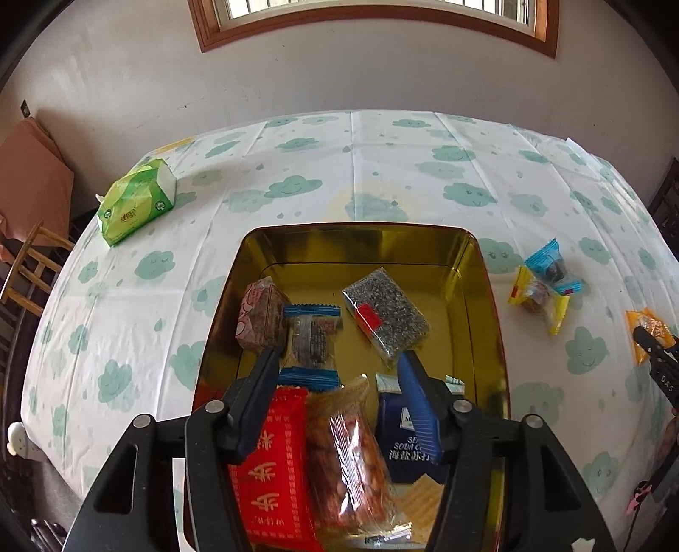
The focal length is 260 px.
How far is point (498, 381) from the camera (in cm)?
12.3
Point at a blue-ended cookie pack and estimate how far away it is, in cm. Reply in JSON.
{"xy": [312, 339], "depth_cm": 17.0}
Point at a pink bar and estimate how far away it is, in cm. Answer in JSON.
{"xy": [259, 315], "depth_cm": 17.1}
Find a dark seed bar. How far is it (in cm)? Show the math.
Pixel: (386, 322)
Opposite edges: (362, 329), (406, 297)
Size in the image = √((406 - 362)² + (329 - 297)²) = 54 px
Physical size ≈ 3.7 cm
Distance from the camera = focal length · physical size / size in the image = 260 · 3.7 / 54 = 17.8 cm
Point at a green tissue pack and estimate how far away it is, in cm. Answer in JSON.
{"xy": [136, 207], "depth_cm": 27.6}
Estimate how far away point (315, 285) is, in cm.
21.8
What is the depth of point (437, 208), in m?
0.256
